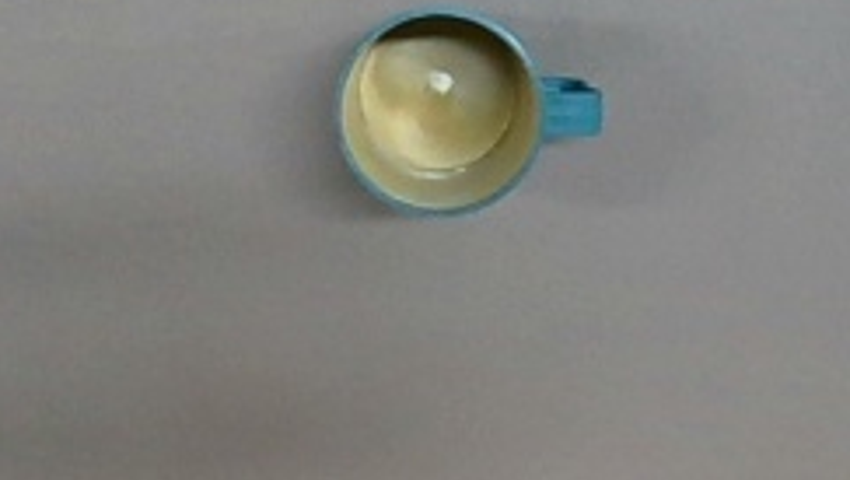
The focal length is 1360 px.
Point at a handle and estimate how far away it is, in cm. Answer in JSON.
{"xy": [568, 99], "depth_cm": 59.1}
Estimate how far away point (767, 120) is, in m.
0.615
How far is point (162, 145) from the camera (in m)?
0.626
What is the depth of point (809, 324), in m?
0.635
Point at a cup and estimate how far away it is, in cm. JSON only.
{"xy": [452, 110], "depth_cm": 61.6}
